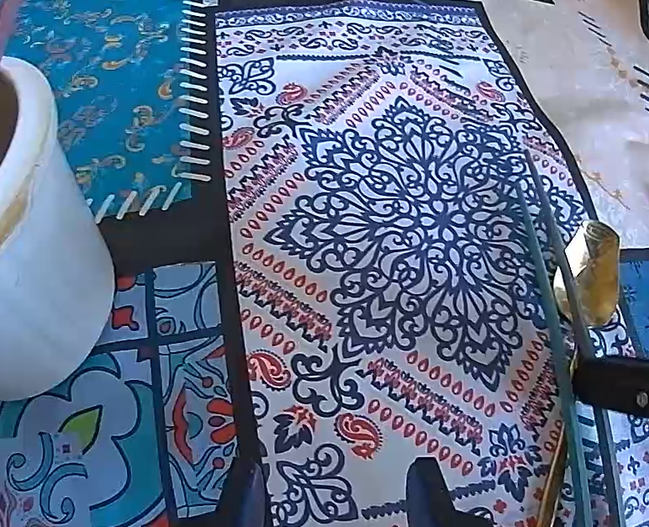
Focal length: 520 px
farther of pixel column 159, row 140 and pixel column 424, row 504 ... Pixel column 159, row 140
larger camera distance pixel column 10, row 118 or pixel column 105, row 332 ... Pixel column 105, row 332
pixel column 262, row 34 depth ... 27.5 cm
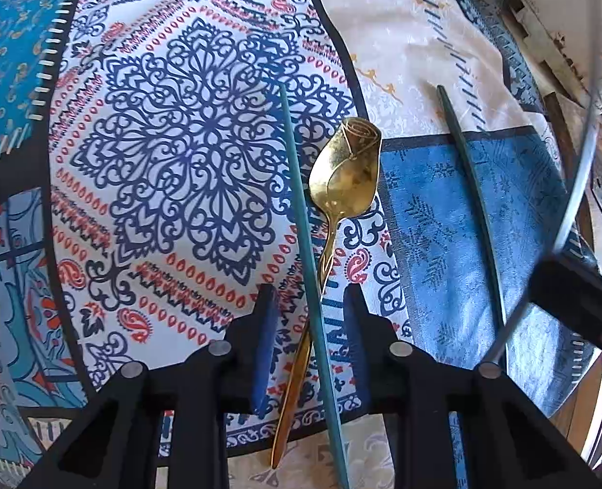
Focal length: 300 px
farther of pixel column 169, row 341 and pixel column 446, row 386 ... Pixel column 169, row 341
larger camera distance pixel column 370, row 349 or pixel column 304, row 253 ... Pixel column 304, row 253
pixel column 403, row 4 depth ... 16.6 cm
